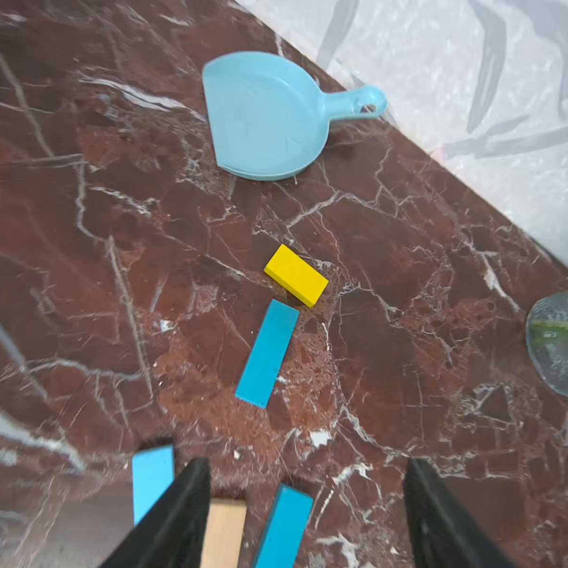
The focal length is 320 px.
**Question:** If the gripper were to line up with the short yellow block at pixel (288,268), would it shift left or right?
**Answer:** left

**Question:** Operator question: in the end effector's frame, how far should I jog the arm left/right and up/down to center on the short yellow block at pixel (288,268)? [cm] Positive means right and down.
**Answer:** [-2.1, 4.2]

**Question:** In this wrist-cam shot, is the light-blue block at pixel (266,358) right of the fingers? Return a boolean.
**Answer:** False

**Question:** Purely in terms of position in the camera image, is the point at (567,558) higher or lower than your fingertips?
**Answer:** Lower

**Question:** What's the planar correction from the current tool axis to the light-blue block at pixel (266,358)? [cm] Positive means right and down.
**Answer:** [-3.9, 9.9]

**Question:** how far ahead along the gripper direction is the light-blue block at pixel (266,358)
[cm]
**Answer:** 17.3

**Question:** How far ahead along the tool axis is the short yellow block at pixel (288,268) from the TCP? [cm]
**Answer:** 23.3

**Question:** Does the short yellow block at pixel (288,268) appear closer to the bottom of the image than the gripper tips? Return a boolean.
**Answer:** False

